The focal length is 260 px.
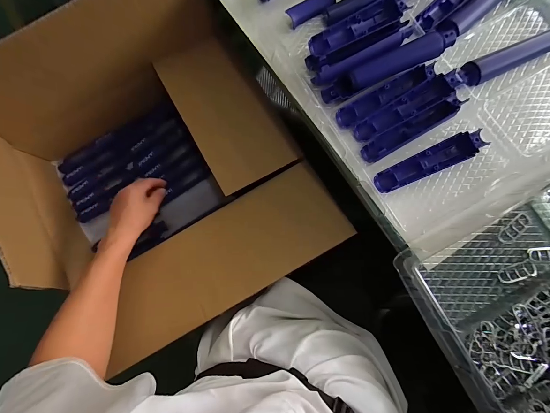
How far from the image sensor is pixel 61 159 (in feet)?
2.208

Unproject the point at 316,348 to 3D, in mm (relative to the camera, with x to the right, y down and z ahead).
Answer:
(60, 205, 380)

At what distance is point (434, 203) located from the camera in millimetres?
389

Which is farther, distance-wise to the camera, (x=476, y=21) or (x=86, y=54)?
(x=86, y=54)

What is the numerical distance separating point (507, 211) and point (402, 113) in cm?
20.2

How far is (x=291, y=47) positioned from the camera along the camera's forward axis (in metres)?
0.441

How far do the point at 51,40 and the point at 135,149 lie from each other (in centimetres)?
25.7

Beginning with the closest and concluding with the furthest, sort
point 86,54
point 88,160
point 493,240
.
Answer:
point 493,240 → point 86,54 → point 88,160

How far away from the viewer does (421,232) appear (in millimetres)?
369

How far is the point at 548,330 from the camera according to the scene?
33.3cm

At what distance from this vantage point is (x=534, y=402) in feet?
1.064

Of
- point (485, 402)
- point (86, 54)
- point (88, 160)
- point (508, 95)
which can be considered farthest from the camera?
point (88, 160)

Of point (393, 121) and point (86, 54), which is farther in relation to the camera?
point (86, 54)

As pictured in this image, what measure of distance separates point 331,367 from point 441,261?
213 mm

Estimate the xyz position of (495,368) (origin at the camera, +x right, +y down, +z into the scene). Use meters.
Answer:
(0.282, 0.206, 0.336)

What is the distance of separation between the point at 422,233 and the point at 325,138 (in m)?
0.197

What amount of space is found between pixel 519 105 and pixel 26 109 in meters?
0.911

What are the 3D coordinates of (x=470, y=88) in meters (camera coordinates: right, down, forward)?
(0.311, -0.187, 0.418)

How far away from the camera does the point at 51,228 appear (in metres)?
0.557

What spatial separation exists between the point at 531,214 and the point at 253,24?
51.5 cm

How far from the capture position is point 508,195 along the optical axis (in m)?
0.371

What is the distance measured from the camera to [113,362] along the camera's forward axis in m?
0.404

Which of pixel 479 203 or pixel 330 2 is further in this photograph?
pixel 330 2
